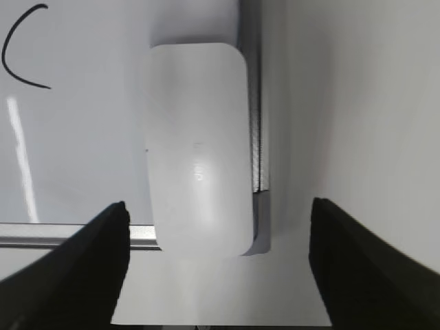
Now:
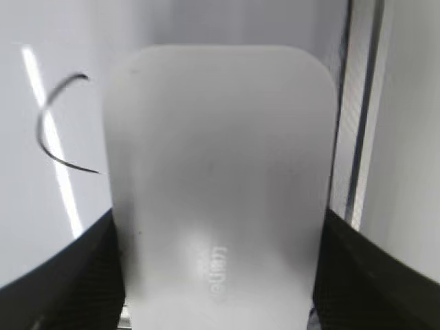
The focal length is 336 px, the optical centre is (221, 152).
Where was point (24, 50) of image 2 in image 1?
out of view
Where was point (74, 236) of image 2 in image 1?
[17, 157]
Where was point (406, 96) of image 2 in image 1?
[306, 12]
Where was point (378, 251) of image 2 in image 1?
on the gripper
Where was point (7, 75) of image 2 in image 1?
out of view
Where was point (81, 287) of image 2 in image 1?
on the gripper
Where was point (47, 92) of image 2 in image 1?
out of view
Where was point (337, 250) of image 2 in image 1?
on the gripper
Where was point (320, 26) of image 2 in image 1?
out of view
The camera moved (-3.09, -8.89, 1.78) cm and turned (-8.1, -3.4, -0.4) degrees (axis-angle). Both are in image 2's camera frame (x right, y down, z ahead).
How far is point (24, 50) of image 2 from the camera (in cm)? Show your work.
Match in image 1: out of view, so can't triangulate
Estimated depth ≈ 18.5 cm
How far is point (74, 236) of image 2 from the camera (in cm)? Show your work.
Match in image 1: (17, 157)
Lens distortion: small
Without the rotation = (17, 157) rotated by (8.1, 3.4, 0.4) degrees = (42, 109)
Parallax in y = 109 - 236 = -127 px
Pixels from centre = 109 - 152 = -43 px
Depth = (focal length × move down - pixels from centre × move ahead) / parallax = (336 × (-8.89) - (-43) × 1.78) / (-127) = (-2987.04 - (-76.54)) / (-127) = -2910.5 / (-127) = 22.9 cm
